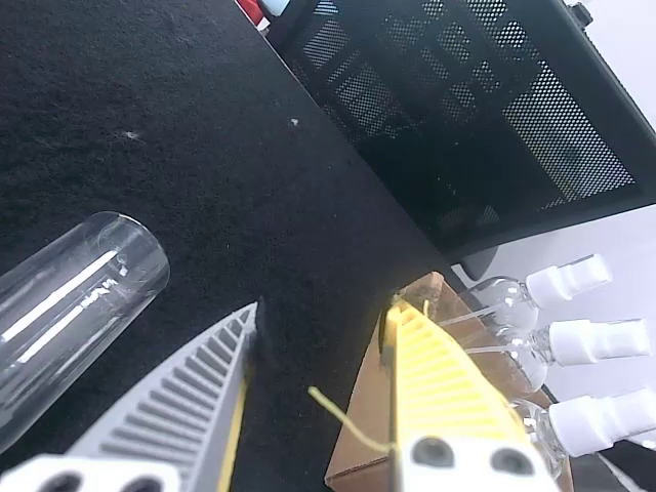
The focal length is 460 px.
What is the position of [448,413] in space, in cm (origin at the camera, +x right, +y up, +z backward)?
(2.5, -3.3, -8.9)

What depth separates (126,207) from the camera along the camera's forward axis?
24.8 cm

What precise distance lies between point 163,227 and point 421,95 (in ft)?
1.37

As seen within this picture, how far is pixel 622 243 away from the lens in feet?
4.72

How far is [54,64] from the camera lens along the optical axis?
0.27 meters

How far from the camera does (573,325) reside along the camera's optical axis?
0.780 feet

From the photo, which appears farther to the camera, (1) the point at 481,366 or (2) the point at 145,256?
(1) the point at 481,366

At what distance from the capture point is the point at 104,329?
0.17 metres

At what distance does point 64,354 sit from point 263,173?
21.3 centimetres

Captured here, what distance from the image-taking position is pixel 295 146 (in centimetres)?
39.7

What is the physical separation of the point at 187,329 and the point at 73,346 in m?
0.08

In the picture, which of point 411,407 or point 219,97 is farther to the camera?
point 219,97

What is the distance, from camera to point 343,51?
59.3cm

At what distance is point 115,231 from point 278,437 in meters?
0.13

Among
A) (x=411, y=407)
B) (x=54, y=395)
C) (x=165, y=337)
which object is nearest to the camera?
(x=411, y=407)

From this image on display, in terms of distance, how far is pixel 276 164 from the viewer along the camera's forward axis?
0.36 m

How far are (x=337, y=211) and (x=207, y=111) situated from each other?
0.425 ft

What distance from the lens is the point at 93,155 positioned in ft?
0.82

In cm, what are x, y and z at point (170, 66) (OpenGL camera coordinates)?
(-10.5, 12.5, -33.6)

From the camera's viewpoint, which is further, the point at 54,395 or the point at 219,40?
the point at 219,40

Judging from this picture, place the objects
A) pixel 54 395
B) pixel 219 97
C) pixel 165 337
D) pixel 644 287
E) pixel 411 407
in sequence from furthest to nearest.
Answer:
pixel 644 287
pixel 219 97
pixel 165 337
pixel 54 395
pixel 411 407

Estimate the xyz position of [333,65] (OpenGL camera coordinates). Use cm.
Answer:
(2.2, 22.9, -60.9)

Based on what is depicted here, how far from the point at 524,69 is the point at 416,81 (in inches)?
4.84
